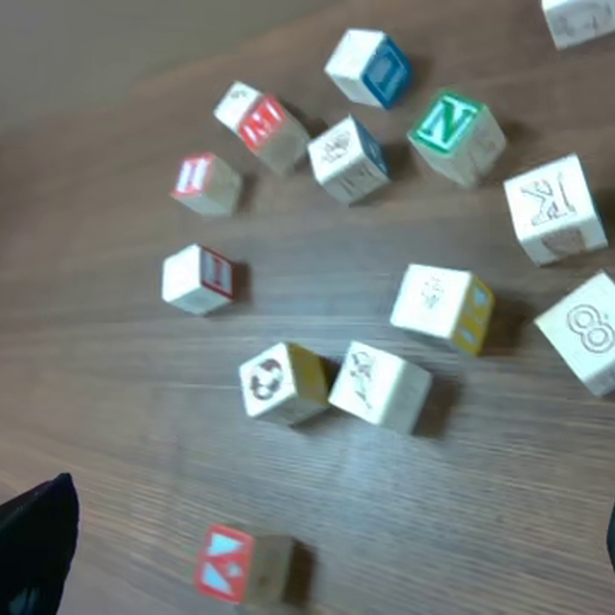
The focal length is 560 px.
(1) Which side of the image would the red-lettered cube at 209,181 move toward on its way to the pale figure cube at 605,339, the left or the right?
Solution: right
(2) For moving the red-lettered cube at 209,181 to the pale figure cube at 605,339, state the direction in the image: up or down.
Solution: down
